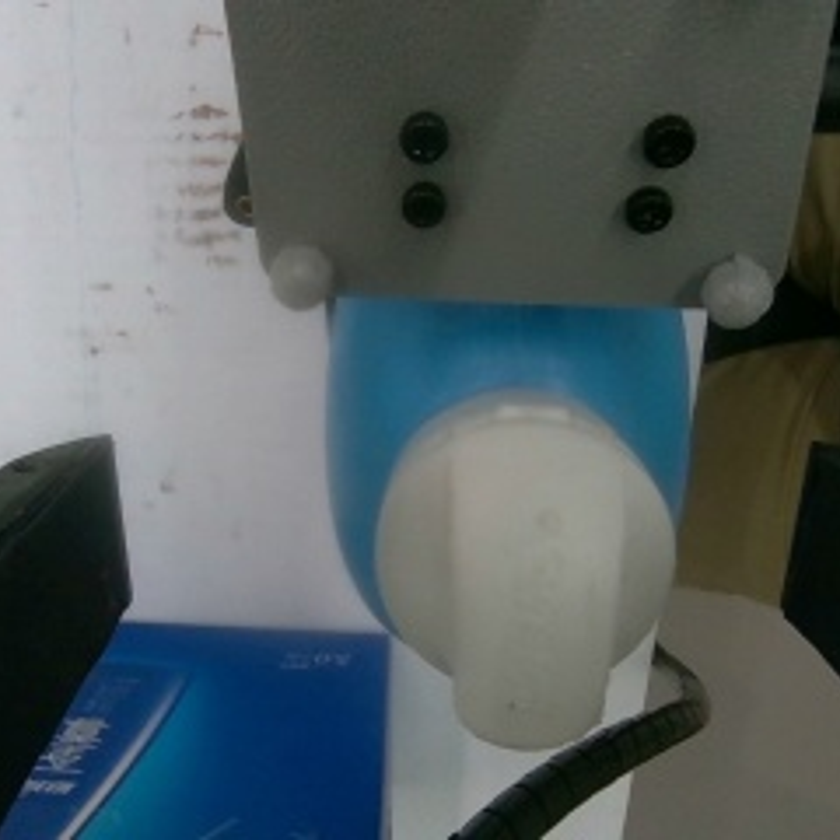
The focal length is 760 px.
To grasp the white cap near (x=523, y=523), what opening width is needed? Report lengths in centimeters. No need to be exact.
Answer: Width-wise, the white cap near (x=523, y=523) comes in at 3 centimetres.
Report the depth value at the white cap near (x=523, y=523). Report lengths in centimeters. No need to be exact.
Answer: In camera coordinates, the white cap near (x=523, y=523) has a depth of 8 centimetres.
